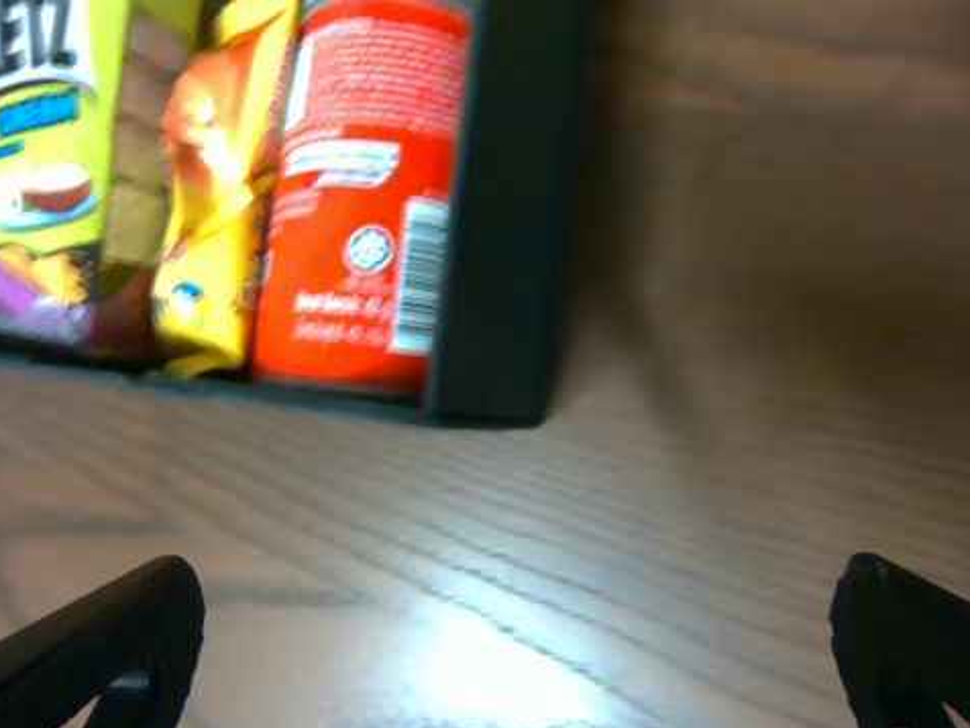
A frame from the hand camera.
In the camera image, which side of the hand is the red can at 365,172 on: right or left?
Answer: left
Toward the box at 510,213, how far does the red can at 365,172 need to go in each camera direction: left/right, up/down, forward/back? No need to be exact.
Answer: right by 3cm / down by 1cm / forward by 1cm
